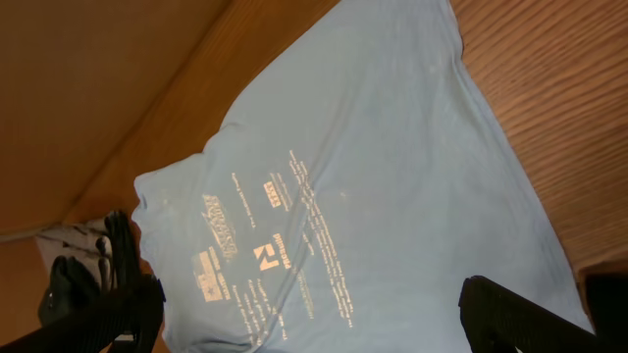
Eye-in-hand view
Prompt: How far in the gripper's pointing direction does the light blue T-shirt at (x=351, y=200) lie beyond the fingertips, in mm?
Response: 300

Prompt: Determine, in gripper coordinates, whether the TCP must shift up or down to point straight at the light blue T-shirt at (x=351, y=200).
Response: down

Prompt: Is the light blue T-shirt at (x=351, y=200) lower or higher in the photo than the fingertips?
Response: higher

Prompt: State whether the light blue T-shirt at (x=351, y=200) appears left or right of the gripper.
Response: right

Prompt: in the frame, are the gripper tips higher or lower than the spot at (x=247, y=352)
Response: higher

